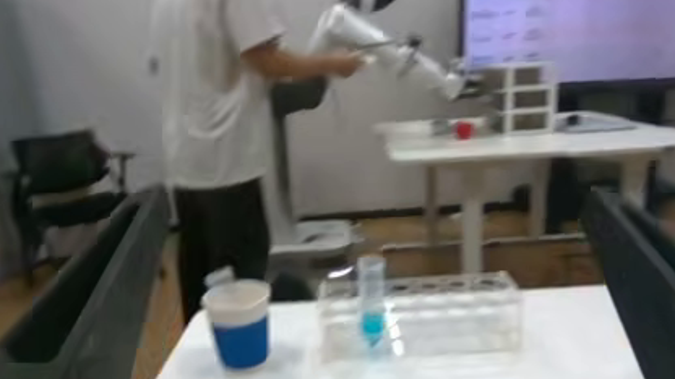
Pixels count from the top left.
Input: If the blue-and-white paper cup slid steadily rightward across the picture while the blue-liquid tube stayed put, would their side-to-side gap shrink at first?
Output: yes
Input: Say someone nudges the blue-and-white paper cup straight away from the middle of the picture. Would it slide right or left?
Output: left
